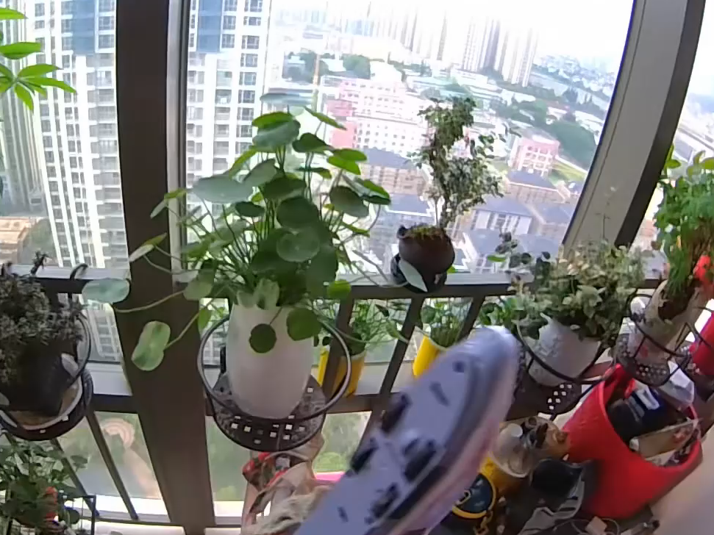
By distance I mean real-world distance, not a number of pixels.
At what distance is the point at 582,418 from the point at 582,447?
0.290ft

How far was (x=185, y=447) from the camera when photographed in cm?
89.9

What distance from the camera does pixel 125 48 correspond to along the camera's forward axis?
0.428 m

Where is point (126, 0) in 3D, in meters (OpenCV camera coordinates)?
(-0.251, -0.302, 0.397)

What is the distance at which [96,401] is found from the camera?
2.622 ft

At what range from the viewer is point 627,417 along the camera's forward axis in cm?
93.9

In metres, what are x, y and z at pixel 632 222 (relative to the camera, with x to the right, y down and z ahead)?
(0.577, -0.081, 0.812)

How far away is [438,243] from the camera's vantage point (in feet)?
2.342

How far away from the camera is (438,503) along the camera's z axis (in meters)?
0.183

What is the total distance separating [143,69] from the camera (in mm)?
449

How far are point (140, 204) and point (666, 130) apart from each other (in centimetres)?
94.5

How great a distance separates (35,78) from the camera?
455 millimetres

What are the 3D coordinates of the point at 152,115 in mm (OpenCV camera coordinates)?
(-245, -183, 486)

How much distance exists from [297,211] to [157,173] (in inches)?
10.07

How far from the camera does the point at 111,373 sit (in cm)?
75.0
